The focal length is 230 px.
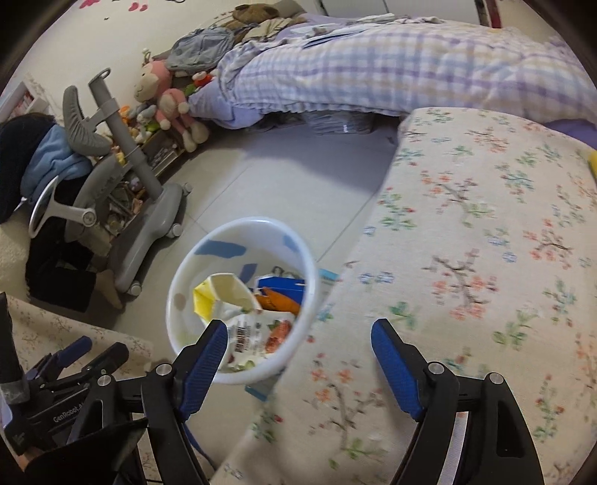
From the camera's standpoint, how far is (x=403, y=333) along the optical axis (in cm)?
13.5

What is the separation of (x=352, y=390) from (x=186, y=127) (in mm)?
1569

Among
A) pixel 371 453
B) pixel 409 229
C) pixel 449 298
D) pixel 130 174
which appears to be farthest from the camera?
pixel 130 174

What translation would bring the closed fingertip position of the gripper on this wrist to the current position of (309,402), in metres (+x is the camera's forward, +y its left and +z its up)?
(0.009, -0.005, -0.060)

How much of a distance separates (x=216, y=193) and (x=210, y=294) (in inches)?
31.38

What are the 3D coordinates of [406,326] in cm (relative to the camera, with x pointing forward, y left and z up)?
(13.7, -7.0, -4.2)

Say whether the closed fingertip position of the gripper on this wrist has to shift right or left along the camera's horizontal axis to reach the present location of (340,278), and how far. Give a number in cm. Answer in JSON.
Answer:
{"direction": "right", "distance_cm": 3.1}

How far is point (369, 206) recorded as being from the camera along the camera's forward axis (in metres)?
0.600

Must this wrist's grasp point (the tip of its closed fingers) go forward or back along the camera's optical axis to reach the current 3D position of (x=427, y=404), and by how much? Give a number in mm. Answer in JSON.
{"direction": "back", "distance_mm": 73}

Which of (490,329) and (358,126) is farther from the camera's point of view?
(358,126)

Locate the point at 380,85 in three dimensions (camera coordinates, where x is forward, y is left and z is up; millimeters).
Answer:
(344, -161, 361)

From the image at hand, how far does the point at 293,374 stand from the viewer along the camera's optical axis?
155 millimetres

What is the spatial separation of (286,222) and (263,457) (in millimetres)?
614

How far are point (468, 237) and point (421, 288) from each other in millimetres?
60

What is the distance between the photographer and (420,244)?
0.162 meters

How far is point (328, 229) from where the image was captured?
61.1 cm

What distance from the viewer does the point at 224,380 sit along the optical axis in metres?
0.178

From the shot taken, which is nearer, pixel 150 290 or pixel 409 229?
pixel 409 229

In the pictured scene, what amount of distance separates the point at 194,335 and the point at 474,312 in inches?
11.32

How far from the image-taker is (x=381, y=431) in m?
0.107

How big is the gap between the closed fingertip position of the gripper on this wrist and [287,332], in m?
0.125

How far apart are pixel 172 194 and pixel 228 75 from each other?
0.577 meters

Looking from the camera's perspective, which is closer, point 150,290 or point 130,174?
point 150,290

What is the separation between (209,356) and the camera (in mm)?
86

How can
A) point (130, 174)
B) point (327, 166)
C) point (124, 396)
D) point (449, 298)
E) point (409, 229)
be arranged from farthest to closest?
point (130, 174), point (327, 166), point (409, 229), point (449, 298), point (124, 396)

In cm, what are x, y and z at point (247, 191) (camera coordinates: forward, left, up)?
(84.0, 20.2, 27.5)

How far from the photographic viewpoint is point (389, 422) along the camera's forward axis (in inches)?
4.27
